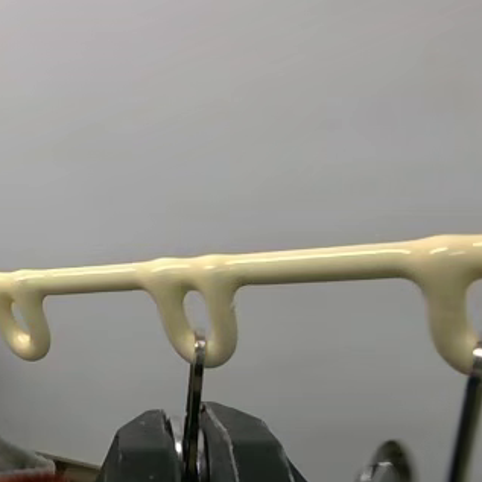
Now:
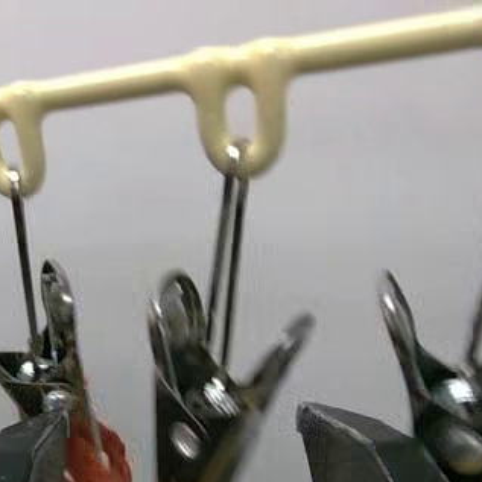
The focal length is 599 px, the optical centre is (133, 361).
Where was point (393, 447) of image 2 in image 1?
on the gripper
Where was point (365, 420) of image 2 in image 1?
on the gripper
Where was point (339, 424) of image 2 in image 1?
on the gripper
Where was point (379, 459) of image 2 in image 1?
on the gripper
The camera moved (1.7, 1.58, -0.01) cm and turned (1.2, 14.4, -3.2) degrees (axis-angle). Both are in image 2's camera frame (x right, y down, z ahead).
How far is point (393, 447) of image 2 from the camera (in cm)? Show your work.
In image 1: it moves with the camera, so can't triangulate
Depth by eye ≈ 7.9 cm
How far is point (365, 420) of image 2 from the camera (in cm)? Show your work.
In image 1: it moves with the camera, so can't triangulate
Depth by eye ≈ 9.2 cm
